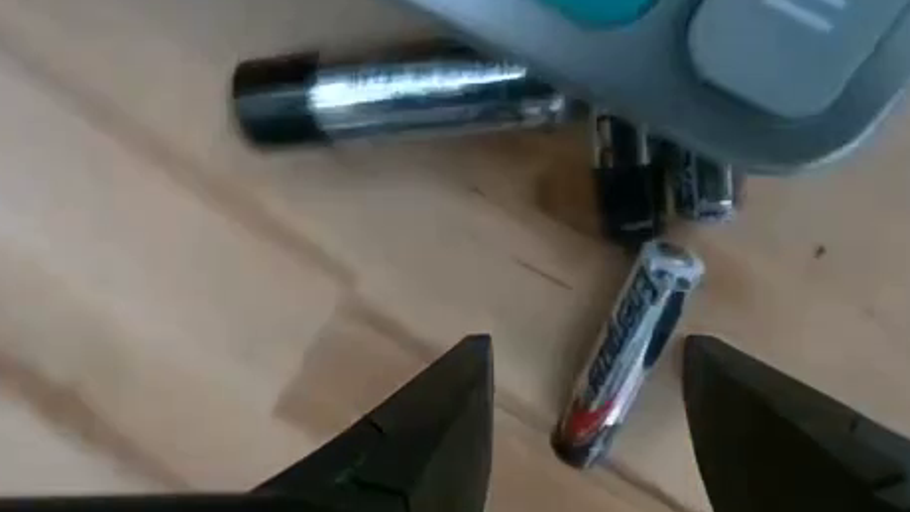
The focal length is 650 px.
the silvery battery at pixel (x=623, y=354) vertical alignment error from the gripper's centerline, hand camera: 0.005 m up
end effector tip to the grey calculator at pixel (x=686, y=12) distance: 0.063 m
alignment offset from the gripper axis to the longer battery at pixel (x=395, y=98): 0.030 m to the left, 0.045 m up
